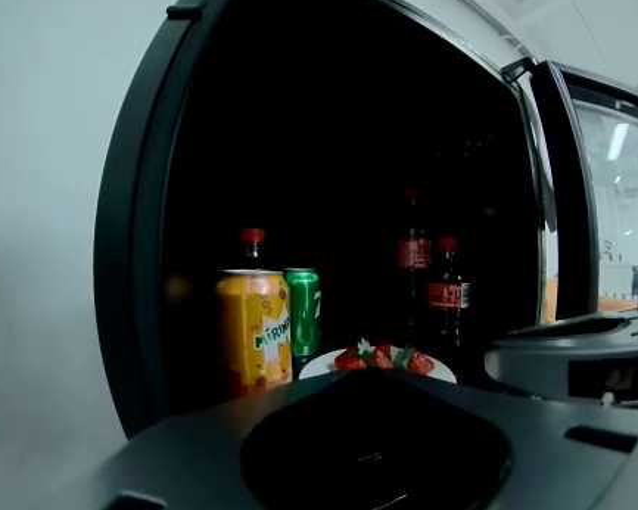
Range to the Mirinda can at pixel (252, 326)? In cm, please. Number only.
15.5
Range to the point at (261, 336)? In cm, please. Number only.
15.7
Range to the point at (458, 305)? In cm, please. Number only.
23.3
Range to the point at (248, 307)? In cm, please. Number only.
15.6
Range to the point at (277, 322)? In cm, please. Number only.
16.6
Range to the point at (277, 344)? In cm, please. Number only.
16.6
